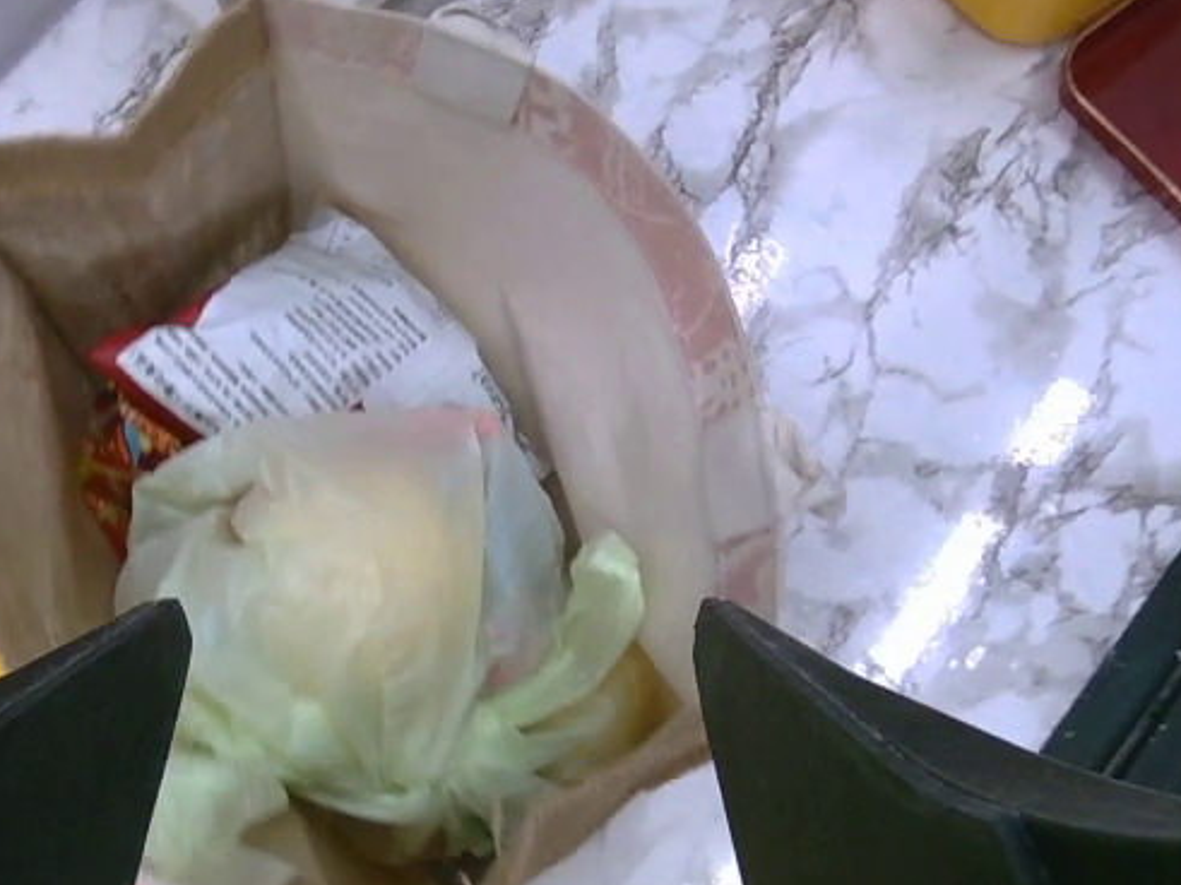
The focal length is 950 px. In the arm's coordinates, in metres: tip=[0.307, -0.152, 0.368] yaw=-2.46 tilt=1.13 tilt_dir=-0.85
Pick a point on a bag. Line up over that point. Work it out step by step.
Bag: pixel (10, 251)
Spot straight below the gripper: (496, 692)
Offset right in the image: about -0.169 m
Offset up in the image: about 0.151 m
Image right, in the arm's axes = (cos(yaw), sin(yaw)) = (cos(-2.46), sin(-2.46)) = (-0.777, -0.630)
Image up, in the arm's axes = (-sin(yaw), cos(yaw)) = (0.630, -0.777)
Move = offset right * image right + offset up * image up = -0.169 * (-0.777, -0.630) + 0.151 * (0.630, -0.777) = (0.226, -0.011) m
Goal = tip + move = (0.307, -0.152) + (0.226, -0.011) = (0.533, -0.163) m
Distance to move = sqrt(0.226^2 + (-0.011)^2) = 0.226 m
Lined up to begin with (within 0.02 m)? 0.226 >= 0.02, so no
